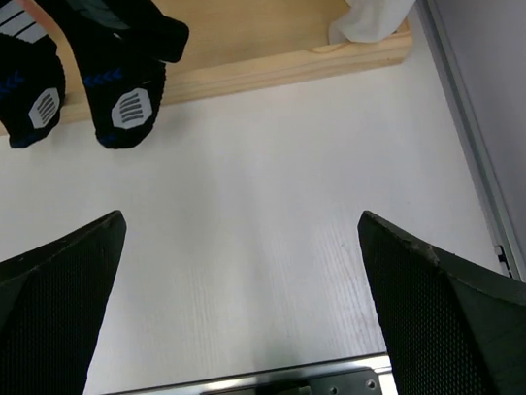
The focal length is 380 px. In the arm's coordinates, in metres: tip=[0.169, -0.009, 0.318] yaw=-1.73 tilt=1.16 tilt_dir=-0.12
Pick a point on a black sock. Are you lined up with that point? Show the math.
Black sock: pixel (115, 30)
Where the gripper would land, going straight down: (268, 257)
Offset right in the picture ≈ -0.104 m
Offset up in the picture ≈ 0.154 m
Picture right, in the arm's axes = (cos(yaw), sin(yaw)) = (cos(-1.73), sin(-1.73)) = (-0.159, -0.987)
Picture up, in the arm's axes = (-sin(yaw), cos(yaw)) = (0.987, -0.159)
Move = offset right × picture right + offset up × picture up = -0.104 × (-0.159, -0.987) + 0.154 × (0.987, -0.159) = (0.169, 0.078) m
Target = tip + move = (0.169, -0.009) + (0.169, 0.078) = (0.338, 0.069) m
Length of the move = √(0.169² + 0.078²) = 0.186 m
Lined up (within 0.02 m)? 0.186 ≥ 0.02, so no
